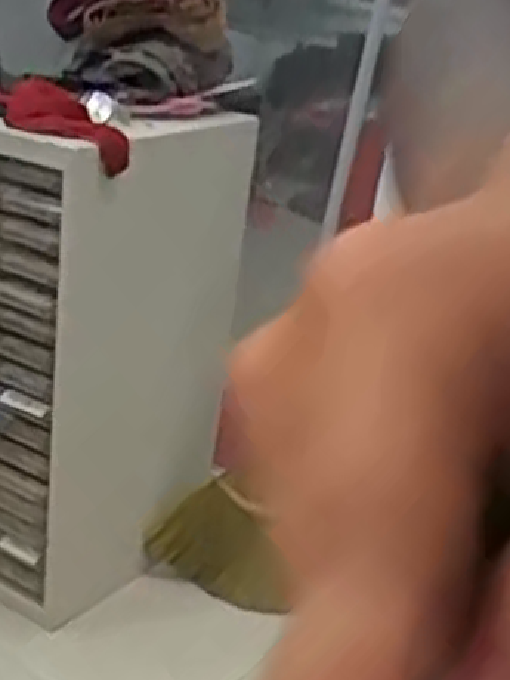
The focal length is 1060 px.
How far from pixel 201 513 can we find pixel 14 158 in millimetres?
665

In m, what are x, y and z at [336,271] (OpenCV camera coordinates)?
(0.010, -0.009, 0.146)

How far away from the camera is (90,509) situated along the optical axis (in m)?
1.56

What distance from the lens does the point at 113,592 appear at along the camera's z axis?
5.488 ft

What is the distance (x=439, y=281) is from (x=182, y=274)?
1506 millimetres

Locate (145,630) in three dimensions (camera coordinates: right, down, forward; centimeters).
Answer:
(-17.7, 47.4, 168.6)

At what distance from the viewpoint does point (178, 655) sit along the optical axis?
1658 mm

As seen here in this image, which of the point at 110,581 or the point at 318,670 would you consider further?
the point at 110,581

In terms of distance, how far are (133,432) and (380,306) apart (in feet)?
4.98

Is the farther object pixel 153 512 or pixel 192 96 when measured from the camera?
pixel 153 512

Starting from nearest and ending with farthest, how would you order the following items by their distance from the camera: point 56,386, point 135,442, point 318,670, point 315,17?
point 318,670 → point 56,386 → point 135,442 → point 315,17

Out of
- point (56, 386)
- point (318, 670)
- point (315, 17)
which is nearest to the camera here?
point (318, 670)

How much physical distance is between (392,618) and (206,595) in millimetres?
1600

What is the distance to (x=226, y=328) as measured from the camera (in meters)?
1.78

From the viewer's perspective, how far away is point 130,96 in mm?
1536

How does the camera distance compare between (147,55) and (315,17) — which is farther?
(315,17)

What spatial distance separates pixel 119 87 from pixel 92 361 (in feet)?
1.23

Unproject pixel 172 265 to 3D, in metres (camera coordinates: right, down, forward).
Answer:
(-0.125, -0.108, 1.614)

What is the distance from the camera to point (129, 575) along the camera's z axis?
1687 millimetres

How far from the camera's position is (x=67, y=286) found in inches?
54.80

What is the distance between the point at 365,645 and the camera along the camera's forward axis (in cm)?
11.4

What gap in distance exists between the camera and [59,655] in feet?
5.63

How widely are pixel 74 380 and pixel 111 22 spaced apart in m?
0.49
